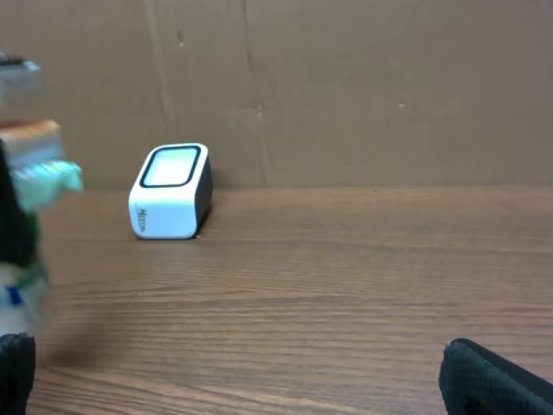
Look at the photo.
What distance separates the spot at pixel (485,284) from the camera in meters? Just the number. 0.404
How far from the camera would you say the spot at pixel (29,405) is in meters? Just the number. 0.315
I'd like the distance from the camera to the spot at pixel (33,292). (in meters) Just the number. 0.270
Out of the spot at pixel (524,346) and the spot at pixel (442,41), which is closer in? spot at pixel (524,346)
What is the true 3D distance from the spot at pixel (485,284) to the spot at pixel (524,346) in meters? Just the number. 0.077
